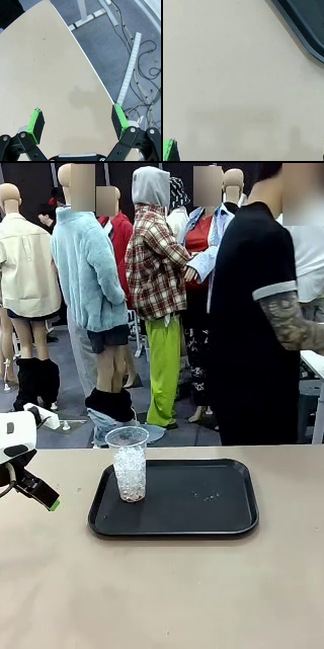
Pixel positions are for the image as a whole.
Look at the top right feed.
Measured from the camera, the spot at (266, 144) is 0.246 metres away.
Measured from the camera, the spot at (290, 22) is 0.241 metres away.
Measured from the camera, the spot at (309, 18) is 0.242 metres away.
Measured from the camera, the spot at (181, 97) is 0.262 metres away.
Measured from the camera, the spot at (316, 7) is 0.242 metres away.
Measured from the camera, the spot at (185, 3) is 0.268 metres away.
